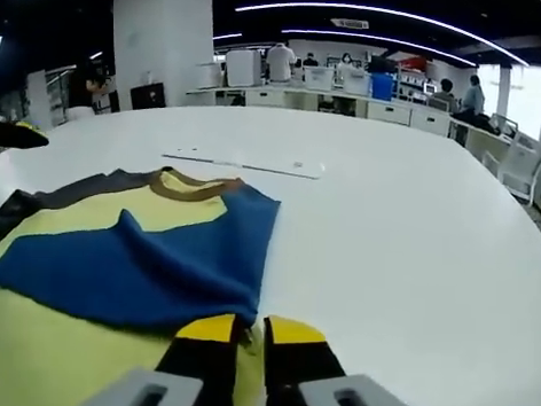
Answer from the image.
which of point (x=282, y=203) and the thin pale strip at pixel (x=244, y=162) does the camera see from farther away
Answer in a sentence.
In this photo, of point (x=282, y=203) and the thin pale strip at pixel (x=244, y=162), the more distant one is the thin pale strip at pixel (x=244, y=162).
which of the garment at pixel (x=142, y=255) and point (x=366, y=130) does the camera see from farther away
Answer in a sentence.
In this photo, of the garment at pixel (x=142, y=255) and point (x=366, y=130), the more distant one is point (x=366, y=130).
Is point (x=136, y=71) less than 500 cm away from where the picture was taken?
yes
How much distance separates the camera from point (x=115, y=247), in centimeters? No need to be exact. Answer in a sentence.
Seen from the camera, point (x=115, y=247) lies at a depth of 18 cm.
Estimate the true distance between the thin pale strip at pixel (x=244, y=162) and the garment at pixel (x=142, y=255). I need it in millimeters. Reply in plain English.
Straight-line distance, the thin pale strip at pixel (x=244, y=162) to the garment at pixel (x=142, y=255): 240 mm.
